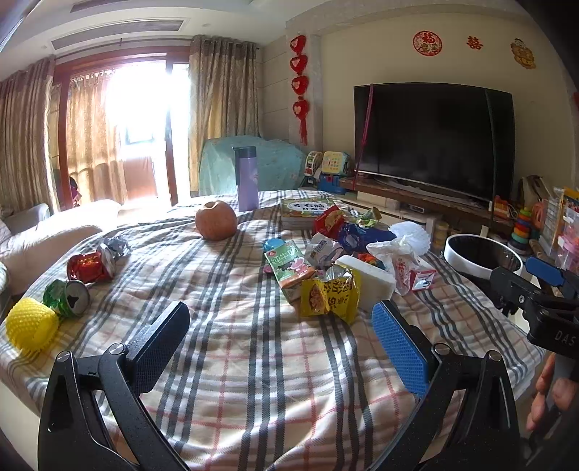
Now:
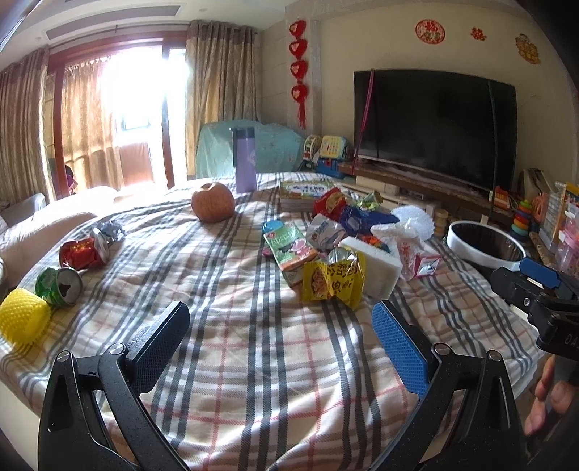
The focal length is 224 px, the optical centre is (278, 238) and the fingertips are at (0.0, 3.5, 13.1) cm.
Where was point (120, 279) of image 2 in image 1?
[127, 293]
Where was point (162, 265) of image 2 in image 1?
[168, 281]
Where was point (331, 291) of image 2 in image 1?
[327, 306]
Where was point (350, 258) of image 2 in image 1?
[345, 276]
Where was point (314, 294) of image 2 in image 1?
[312, 309]
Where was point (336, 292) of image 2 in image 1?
[332, 307]
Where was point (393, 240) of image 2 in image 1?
[388, 257]
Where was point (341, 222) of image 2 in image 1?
[339, 240]
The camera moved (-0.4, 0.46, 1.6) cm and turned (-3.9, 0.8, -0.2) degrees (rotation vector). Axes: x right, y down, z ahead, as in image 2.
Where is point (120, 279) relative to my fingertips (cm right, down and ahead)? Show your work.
In image 1: (127, 293)
Lens distortion: too large to triangulate
Depth by eye: about 25.2 cm
Right of the camera: about -22.2 cm
Down from the camera: about 5.8 cm
From the fingertips = (right, down, depth) - fingertips = (-22.2, 5.8, 25.2) - (0.0, 3.5, 13.1) = (-22.2, 2.3, 12.1) cm
Between the fingers? no
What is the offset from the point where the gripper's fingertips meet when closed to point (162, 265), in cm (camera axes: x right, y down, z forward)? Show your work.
In image 1: (168, 281)
Lens distortion: too large to triangulate
Depth by eye: about 29.2 cm
Right of the camera: about -16.8 cm
Down from the camera: about 4.0 cm
From the fingertips = (right, down, depth) - fingertips = (-16.8, 4.0, 29.2) - (0.0, 3.5, 13.1) = (-16.8, 0.5, 16.1) cm
Between the fingers? no
